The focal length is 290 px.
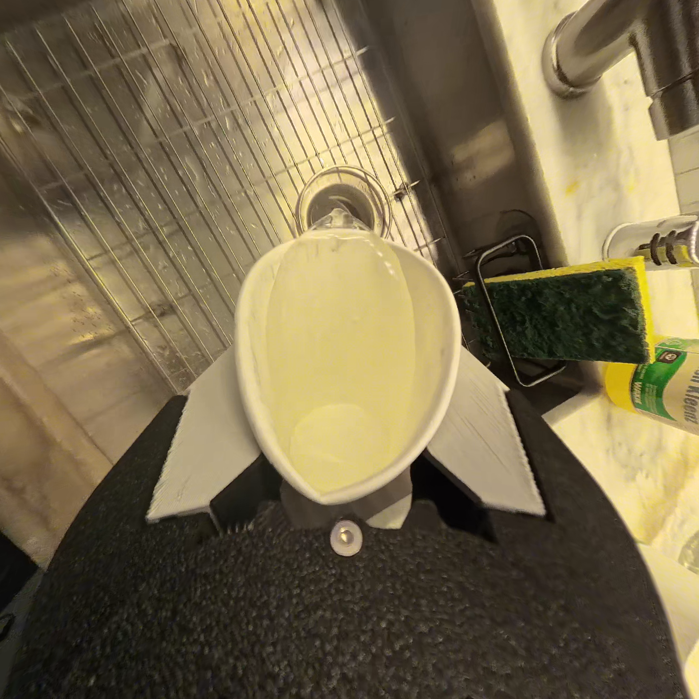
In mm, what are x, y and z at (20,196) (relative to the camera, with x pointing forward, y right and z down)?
(313, -352, -164)

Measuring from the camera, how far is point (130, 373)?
1.194 ft

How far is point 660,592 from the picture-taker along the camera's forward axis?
0.244 metres

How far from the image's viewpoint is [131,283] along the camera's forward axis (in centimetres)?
35.2

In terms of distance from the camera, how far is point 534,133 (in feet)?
0.767

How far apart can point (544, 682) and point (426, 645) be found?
1.5 cm

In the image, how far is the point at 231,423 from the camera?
0.079 m

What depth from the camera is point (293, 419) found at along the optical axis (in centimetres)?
10.8

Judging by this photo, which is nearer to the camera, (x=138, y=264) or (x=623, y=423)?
(x=623, y=423)

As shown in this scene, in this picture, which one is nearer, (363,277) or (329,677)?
(329,677)

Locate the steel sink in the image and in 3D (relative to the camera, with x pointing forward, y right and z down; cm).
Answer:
[484, 143], at (27.9, 12.8, -19.6)

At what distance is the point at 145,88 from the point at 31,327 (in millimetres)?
292

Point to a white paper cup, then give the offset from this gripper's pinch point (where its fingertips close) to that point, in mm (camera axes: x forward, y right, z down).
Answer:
(340, 370), offset (-34, -3, 23)

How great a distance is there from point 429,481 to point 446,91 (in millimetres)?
371

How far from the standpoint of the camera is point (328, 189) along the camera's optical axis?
14.87 inches

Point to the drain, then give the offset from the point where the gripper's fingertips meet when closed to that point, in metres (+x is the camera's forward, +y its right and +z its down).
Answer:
(342, 206), offset (0.244, -0.009, -0.179)

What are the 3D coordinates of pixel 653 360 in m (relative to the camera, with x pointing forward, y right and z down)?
(0.245, 0.254, 0.009)

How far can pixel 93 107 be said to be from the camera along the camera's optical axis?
0.313 metres

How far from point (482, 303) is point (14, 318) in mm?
516

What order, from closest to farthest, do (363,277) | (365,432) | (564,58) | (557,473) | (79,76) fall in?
(557,473), (365,432), (363,277), (564,58), (79,76)
